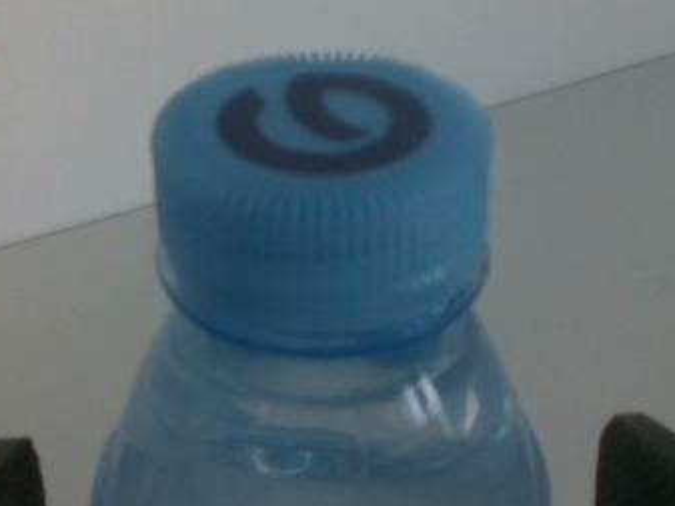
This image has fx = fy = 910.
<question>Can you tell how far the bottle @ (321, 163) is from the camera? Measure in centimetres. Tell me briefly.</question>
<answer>That's 37.0 centimeters.</answer>
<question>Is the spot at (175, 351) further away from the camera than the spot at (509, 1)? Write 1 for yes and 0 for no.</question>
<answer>0</answer>
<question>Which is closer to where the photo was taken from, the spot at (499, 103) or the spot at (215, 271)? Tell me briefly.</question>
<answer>The spot at (215, 271), it seems.</answer>
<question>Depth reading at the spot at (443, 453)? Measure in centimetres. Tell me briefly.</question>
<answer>It's about 26.4 centimeters away.</answer>
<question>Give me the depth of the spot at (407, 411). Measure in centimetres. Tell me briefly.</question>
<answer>Roughly 27.8 centimeters from the viewpoint.</answer>
